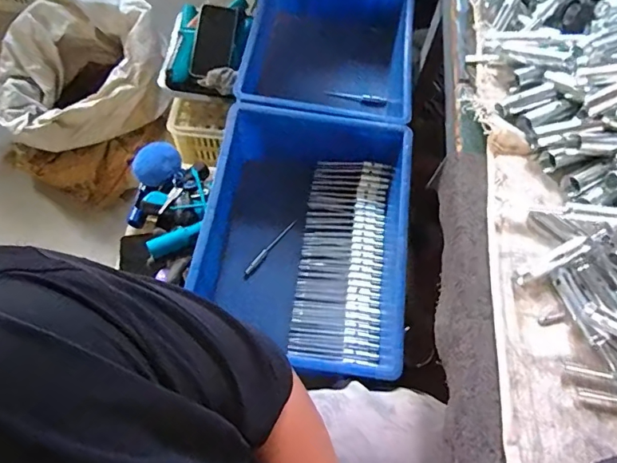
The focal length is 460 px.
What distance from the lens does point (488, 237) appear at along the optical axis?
1.575 feet

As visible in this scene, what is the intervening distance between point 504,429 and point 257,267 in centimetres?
46.9

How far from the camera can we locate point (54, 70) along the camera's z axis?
1065 mm

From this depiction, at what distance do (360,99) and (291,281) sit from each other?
42.4 cm

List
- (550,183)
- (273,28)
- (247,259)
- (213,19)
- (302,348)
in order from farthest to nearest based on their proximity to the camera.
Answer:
(273,28)
(213,19)
(247,259)
(302,348)
(550,183)

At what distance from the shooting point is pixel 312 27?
3.393ft

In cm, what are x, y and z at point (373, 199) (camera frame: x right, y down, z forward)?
(11.2, -5.4, 79.3)

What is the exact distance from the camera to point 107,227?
1115mm

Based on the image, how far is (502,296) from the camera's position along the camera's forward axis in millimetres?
447

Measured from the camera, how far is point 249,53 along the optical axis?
0.808 meters

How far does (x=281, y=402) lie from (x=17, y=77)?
1.031 metres

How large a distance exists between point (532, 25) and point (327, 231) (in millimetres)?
410

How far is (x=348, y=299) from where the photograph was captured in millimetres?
717

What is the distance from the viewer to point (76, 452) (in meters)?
0.173

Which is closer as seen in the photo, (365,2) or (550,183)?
(550,183)

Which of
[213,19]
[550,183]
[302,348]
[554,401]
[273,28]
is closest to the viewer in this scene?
[554,401]

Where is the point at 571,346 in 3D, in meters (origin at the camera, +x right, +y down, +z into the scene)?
(0.247, 0.108, 0.436)

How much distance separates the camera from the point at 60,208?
1.114 meters

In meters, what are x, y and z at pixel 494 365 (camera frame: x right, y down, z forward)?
(0.169, 0.122, 0.422)

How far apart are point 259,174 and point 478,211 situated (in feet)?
1.421

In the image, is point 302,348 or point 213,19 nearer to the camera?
point 302,348

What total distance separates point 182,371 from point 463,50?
21.21 inches

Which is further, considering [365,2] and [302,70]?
[302,70]
